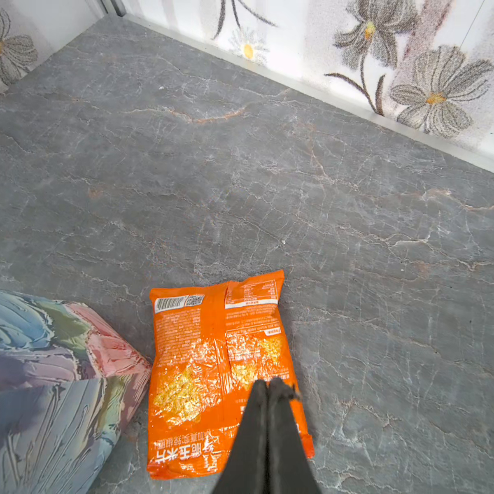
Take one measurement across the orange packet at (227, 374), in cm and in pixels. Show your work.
Actual span ≈ 12.5 cm
Edge pixels: (150, 384), (292, 367)
Span in the image = √((292 - 150)² + (384 - 367)²) = 143 px
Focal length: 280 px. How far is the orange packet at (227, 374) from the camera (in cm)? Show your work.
Distance from the camera = focal length × actual span / span in the image = 280 × 12.5 / 143 = 24.5 cm
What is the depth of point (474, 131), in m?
0.341
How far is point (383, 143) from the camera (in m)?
0.348
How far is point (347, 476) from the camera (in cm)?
21.8
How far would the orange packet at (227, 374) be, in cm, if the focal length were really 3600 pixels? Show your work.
Distance from the camera = focal length × actual span / span in the image = 3600 × 12.5 / 143 = 314.7 cm
